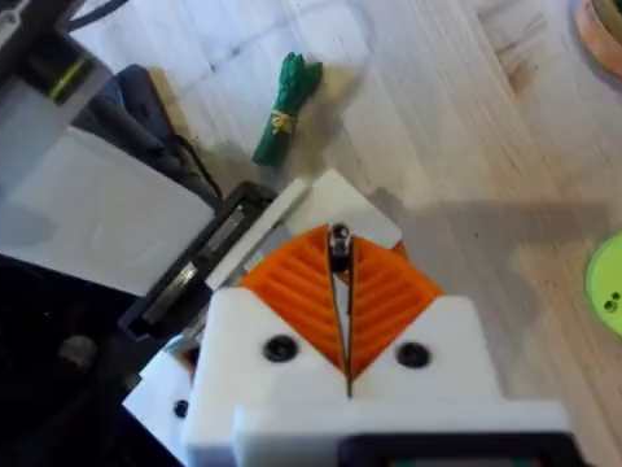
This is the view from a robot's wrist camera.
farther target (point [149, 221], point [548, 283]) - point [548, 283]
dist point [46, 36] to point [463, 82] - 32.4 centimetres
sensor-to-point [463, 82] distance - 38.6 centimetres
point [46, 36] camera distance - 14.3 centimetres
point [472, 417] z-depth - 10.8 centimetres
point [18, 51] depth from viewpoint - 13.9 centimetres
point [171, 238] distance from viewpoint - 23.0 centimetres
